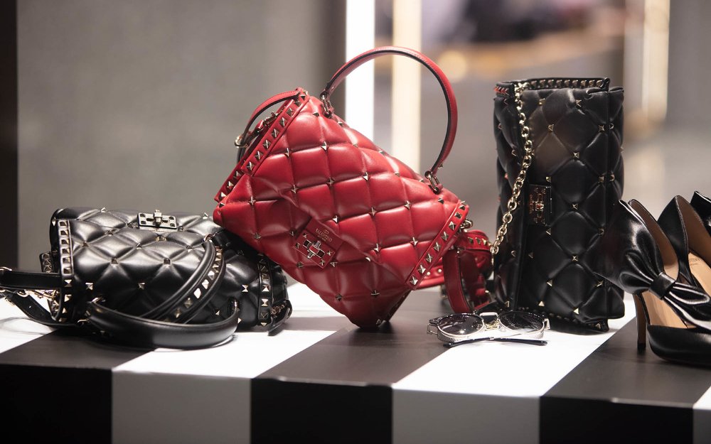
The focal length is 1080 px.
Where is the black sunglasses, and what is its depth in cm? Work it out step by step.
Pixel: (490, 327)
Edge pixels: (427, 329), (549, 327)
Apparent size = sqrt((549 - 427)**2 + (329 - 327)**2) = 122 px
Physical size ~ 14.6 cm
Depth = focal length * physical size / apparent size = 1080 * 14.6 / 122 = 129.2 cm
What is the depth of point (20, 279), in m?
1.250
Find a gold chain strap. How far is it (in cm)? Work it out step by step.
Pixel: (521, 173)
Edge pixels: (493, 261), (527, 82)
Apparent size = sqrt((527 - 493)**2 + (261 - 82)**2) = 182 px
Physical size ~ 22.6 cm
Depth = focal length * physical size / apparent size = 1080 * 22.6 / 182 = 134.1 cm
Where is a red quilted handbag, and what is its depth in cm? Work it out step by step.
Pixel: (350, 207)
Edge pixels: (242, 134), (487, 298)
Apparent size = sqrt((487 - 242)**2 + (298 - 134)**2) = 295 px
Physical size ~ 36.1 cm
Depth = focal length * physical size / apparent size = 1080 * 36.1 / 295 = 132.2 cm
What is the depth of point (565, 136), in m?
1.305
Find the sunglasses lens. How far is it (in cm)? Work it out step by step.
Pixel: (461, 324)
Edge pixels: (439, 325), (483, 323)
Apparent size = sqrt((483 - 439)**2 + (325 - 323)**2) = 44 px
Physical size ~ 5.3 cm
Depth = focal length * physical size / apparent size = 1080 * 5.3 / 44 = 130.1 cm
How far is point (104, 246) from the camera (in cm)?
128.2
